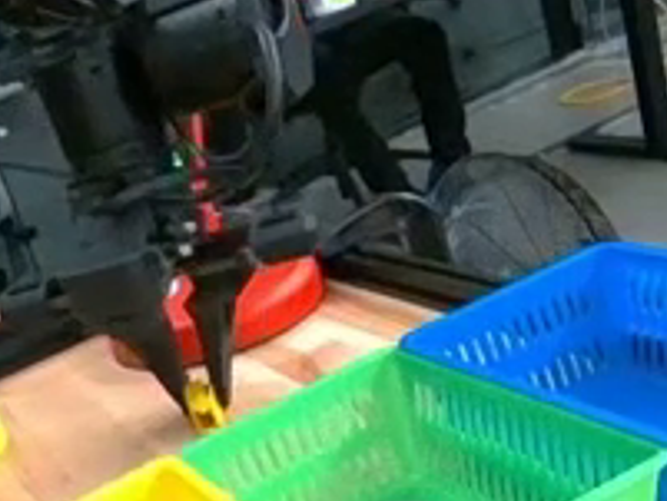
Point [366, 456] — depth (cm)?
47.0 cm
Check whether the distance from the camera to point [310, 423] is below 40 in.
Yes
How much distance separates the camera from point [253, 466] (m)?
0.443 m
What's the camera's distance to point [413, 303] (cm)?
68.0 cm
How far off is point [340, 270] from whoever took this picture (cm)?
76.7 cm
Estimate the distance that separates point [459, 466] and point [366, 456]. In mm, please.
41 mm
